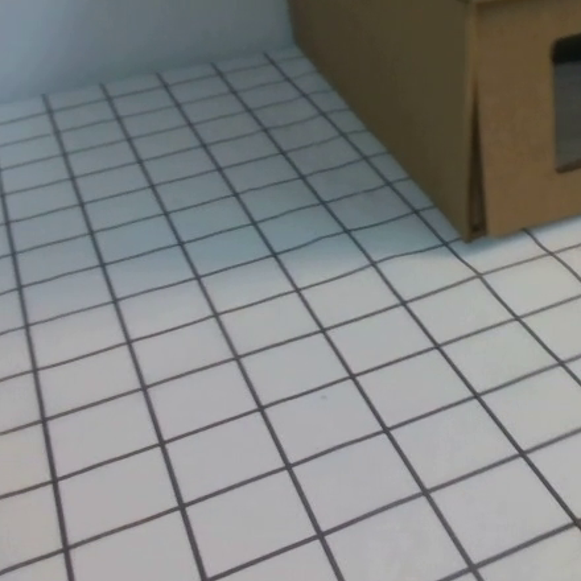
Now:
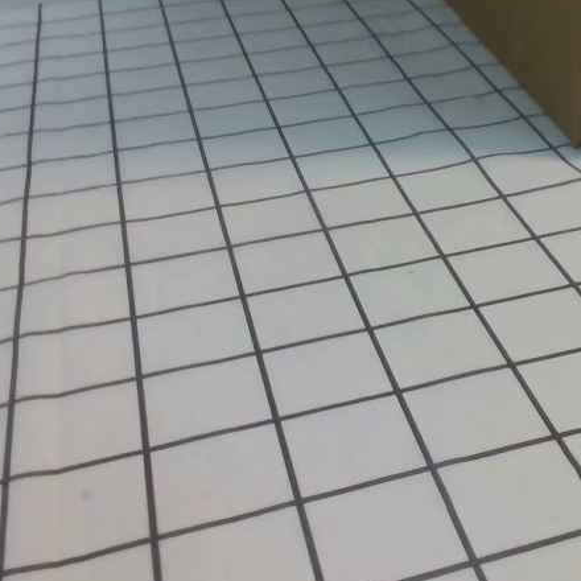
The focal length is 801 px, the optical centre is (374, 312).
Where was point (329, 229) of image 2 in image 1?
[241, 356]
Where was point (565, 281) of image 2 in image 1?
[468, 392]
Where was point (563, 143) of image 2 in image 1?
[454, 237]
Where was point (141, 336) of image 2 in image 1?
[65, 501]
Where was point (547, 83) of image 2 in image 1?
[434, 180]
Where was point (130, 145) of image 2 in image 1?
[34, 280]
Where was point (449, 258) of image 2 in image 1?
[359, 377]
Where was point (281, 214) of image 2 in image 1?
[193, 344]
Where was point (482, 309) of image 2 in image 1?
[394, 431]
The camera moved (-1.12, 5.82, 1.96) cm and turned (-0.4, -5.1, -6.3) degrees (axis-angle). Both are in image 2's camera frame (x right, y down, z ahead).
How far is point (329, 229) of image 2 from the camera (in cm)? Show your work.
Same point in image 1: (241, 356)
Lens distortion: small
Corrected for the turn = (241, 356) rotated by (0.4, 5.1, 6.3) degrees = (310, 339)
Shift in y = 339 - 229 = 110 px
Pixels from centre = 339 - 312 = 27 px
Depth = (focal length × move down - pixels from centre × move ahead) / shift = (801 × 5.82 - 27 × 1.96) / 110 = (4661.82 - 52.92) / 110 = 4608.9 / 110 = 41.9 cm
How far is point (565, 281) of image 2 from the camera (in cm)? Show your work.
Same point in image 1: (468, 392)
Lens distortion: small
Corrected for the turn = (468, 392) rotated by (0.4, 5.1, 6.3) degrees = (532, 401)
Shift in y = 401 - 281 = 120 px
Pixels from centre = 401 - 312 = 89 px
Depth = (focal length × move down - pixels from centre × move ahead) / shift = (801 × 5.82 - 89 × 1.96) / 120 = (4661.82 - 174.44) / 120 = 4487.38 / 120 = 37.4 cm
